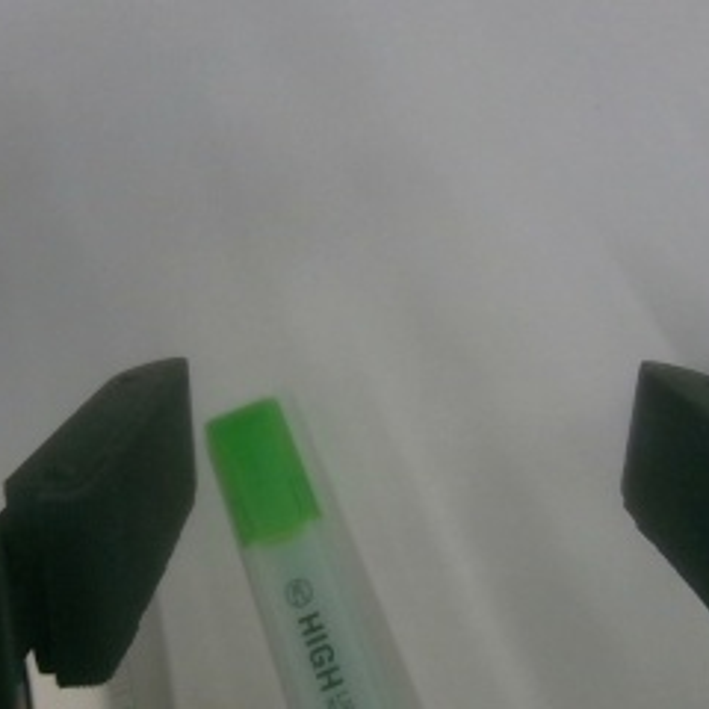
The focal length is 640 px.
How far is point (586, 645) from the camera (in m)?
0.176
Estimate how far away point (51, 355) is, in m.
0.218
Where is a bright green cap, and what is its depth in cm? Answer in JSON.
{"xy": [270, 500], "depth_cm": 18.2}
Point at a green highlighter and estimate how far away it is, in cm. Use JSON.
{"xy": [341, 669], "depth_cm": 16.4}
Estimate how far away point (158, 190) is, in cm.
24.3
